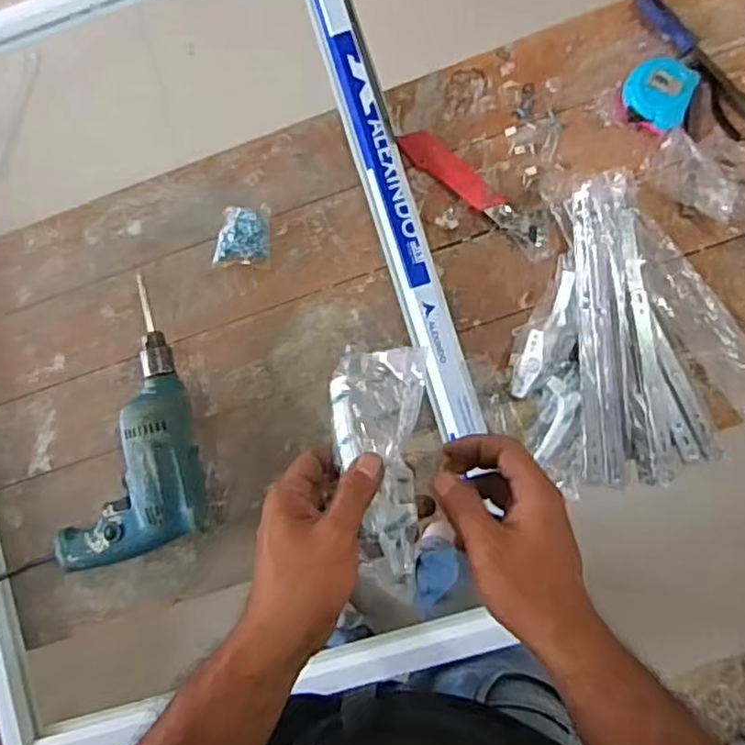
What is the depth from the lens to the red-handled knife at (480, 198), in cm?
73.5
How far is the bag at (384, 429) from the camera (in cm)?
45.7
